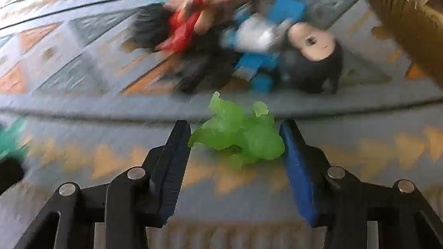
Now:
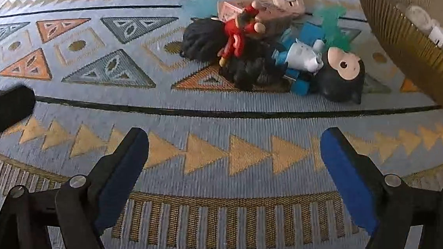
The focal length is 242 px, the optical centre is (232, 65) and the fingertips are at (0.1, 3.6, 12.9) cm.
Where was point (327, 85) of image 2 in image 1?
[289, 69]
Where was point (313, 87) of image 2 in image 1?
[278, 82]
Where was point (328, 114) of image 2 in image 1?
[298, 114]
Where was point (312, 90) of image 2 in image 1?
[278, 85]
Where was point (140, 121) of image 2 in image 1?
[89, 133]
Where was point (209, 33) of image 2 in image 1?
[157, 25]
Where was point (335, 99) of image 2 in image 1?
[303, 90]
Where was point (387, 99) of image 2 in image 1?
[383, 91]
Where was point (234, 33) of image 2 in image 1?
[181, 24]
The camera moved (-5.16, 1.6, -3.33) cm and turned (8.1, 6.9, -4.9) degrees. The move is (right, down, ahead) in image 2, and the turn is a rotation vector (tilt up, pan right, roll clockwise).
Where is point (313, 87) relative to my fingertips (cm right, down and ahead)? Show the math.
Match in image 1: (278, 82)
Lens distortion: small
Corrected for the turn = (278, 82) rotated by (-8.1, -6.9, 4.9) degrees = (246, 119)
Parallax in x = 246 − 313 = -67 px
Pixels from centre = 246 − 232 = 14 px
Depth = (focal length × move right − pixels from centre × move ahead) / parallax = (242 × (-5.16) − 14 × (-3.33)) / (-67) = (-1248.72 − (-46.62)) / (-67) = -1202.1 / (-67) = 17.9 cm
Right of the camera ≈ 6.3 cm
Down from the camera ≈ 1.7 cm
From the fingertips = (right, down, depth) − fingertips = (6.3, 1.7, 17.9) − (0.1, 3.6, 12.9) = (6.2, -1.9, 5.0) cm
Between the fingers? no
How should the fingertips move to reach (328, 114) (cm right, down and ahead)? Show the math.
Match in image 1: (298, 114)
Lens distortion: too large to triangulate
Estimated depth ≈ 16.3 cm
Right of the camera ≈ 7.0 cm
Down from the camera ≈ 3.5 cm
From the fingertips = (right, down, depth) − fingertips = (7.0, 3.5, 16.3) − (0.1, 3.6, 12.9) = (6.9, -0.1, 3.4) cm
Between the fingers? no
